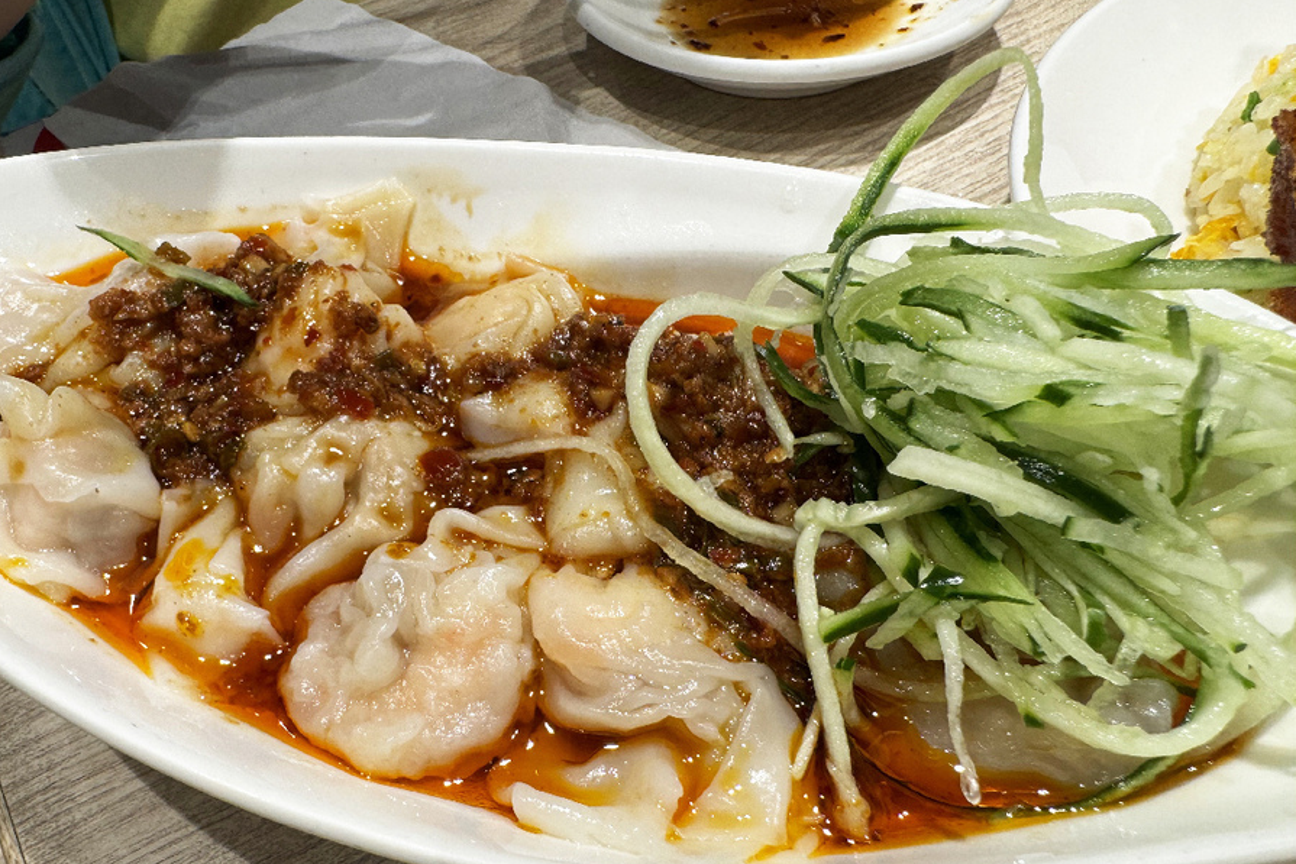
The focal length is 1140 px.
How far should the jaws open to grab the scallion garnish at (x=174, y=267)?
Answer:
approx. 0.1 inches
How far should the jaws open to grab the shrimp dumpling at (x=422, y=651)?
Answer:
approx. 1.3 inches
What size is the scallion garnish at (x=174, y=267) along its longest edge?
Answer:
approx. 1.2 inches
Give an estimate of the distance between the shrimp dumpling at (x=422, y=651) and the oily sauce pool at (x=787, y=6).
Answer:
approx. 7.6 inches
